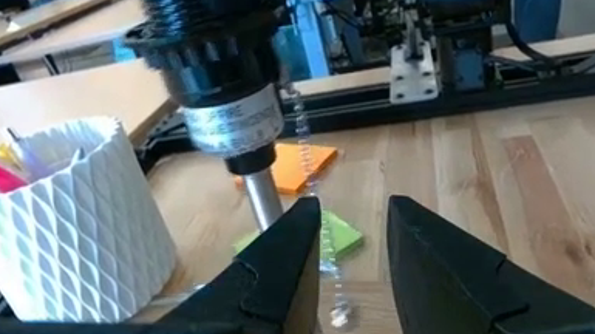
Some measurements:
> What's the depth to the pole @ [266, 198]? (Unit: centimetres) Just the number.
19.0
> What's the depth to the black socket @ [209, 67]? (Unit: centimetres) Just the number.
16.3
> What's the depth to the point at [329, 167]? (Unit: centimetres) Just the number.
48.3
